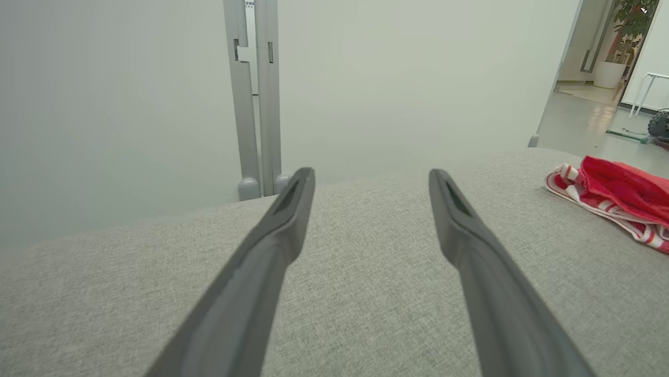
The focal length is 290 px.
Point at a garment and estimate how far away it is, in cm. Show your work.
Pixel: (657, 207)
Opposite edges: (626, 230), (653, 176)
Apparent span = √((653 − 626)² + (230 − 176)²) = 60 px
True span ≈ 6.2 cm
Distance from the camera = focal length × true span / apparent span = 290 × 6.2 / 60 = 30.0 cm
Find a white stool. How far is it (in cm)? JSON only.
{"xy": [654, 76], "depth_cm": 292.8}
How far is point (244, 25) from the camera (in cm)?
47.9
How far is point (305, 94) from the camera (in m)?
0.57
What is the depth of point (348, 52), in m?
0.58
